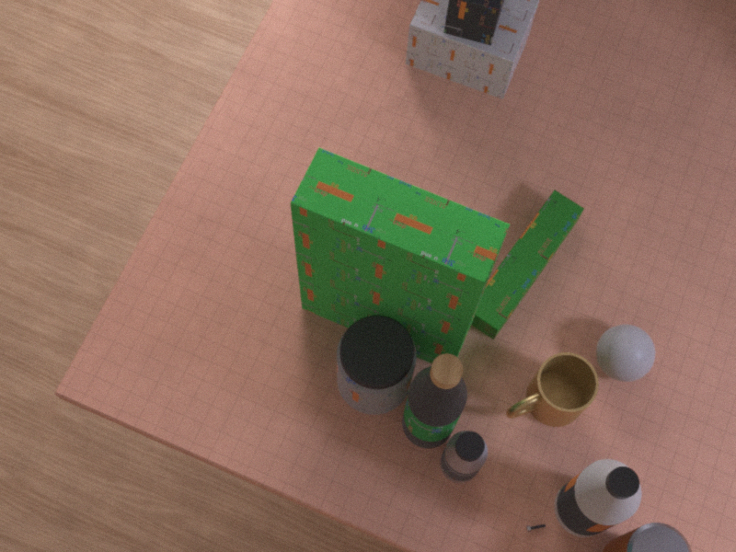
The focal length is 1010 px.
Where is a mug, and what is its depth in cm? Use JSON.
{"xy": [561, 388], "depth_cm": 118.4}
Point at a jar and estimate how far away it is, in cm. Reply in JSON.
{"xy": [375, 364], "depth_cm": 106.7}
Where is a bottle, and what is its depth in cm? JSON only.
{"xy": [598, 498], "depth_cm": 99.8}
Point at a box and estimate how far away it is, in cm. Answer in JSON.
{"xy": [525, 262], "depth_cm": 120.4}
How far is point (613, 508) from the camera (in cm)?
99.5
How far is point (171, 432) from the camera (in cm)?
115.8
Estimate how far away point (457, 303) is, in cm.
98.4
